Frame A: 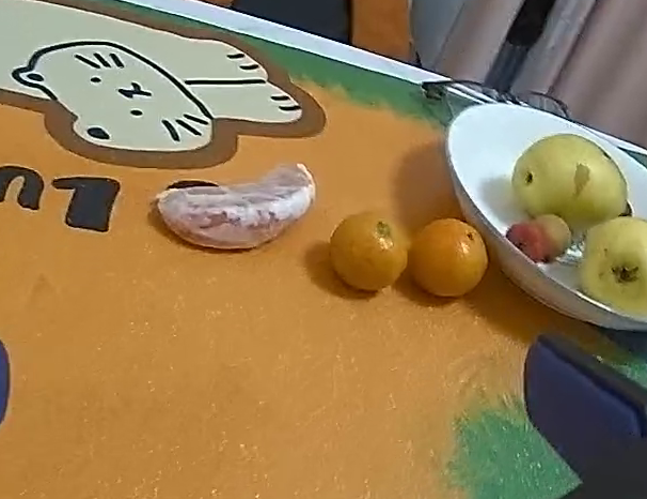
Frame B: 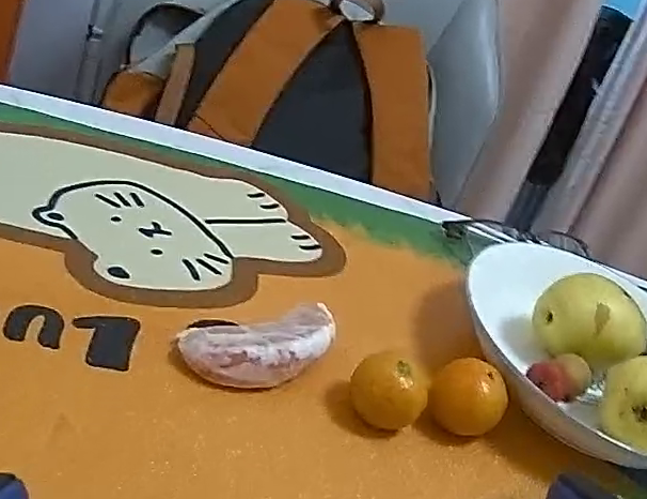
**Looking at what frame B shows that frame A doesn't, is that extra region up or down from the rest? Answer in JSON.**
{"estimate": "up"}

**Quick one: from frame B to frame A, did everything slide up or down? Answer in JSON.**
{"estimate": "up"}

